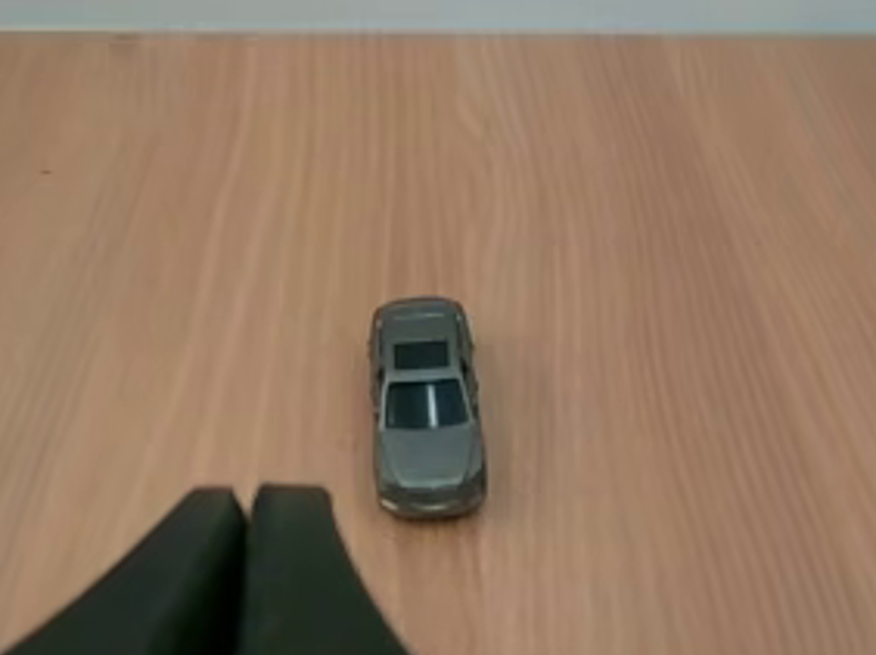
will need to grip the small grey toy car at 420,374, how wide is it approximately 1in
